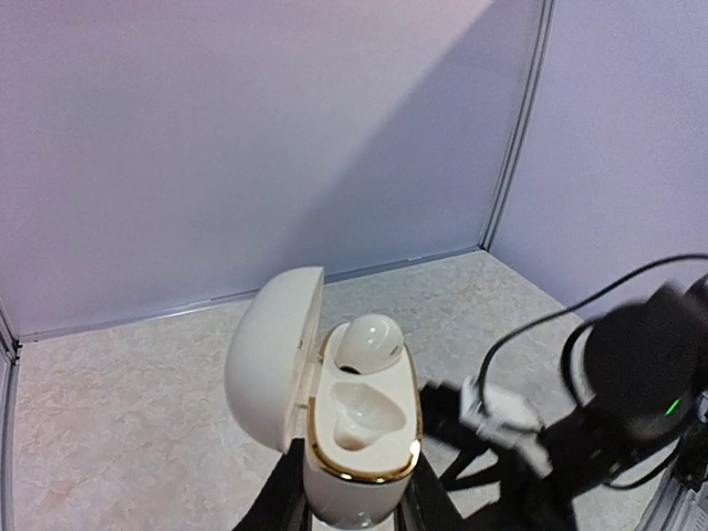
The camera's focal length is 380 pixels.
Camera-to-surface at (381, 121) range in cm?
That's 68.5 cm.
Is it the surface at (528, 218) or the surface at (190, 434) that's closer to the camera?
The surface at (190, 434), by the look of it.
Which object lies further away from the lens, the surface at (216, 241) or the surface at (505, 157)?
The surface at (505, 157), by depth.
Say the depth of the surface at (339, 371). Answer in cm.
It's about 7.9 cm away.
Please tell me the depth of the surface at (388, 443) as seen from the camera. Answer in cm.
Close to 6.6 cm.
